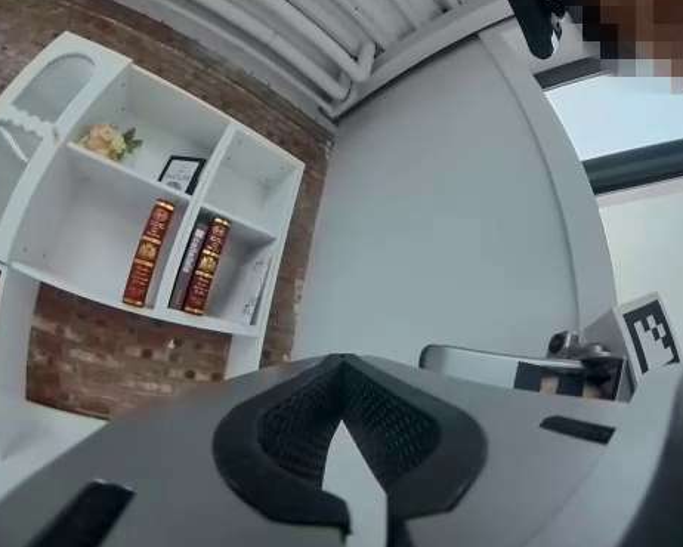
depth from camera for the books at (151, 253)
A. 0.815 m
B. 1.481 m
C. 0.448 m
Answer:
C. 0.448 m
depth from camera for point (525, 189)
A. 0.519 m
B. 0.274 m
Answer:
A. 0.519 m
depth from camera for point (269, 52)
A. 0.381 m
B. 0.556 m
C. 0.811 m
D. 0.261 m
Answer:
C. 0.811 m
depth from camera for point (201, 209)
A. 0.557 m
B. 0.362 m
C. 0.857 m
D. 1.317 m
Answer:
A. 0.557 m
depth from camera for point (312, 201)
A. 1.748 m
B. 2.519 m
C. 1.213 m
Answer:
C. 1.213 m
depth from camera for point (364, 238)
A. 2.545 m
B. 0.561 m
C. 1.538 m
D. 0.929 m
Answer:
D. 0.929 m
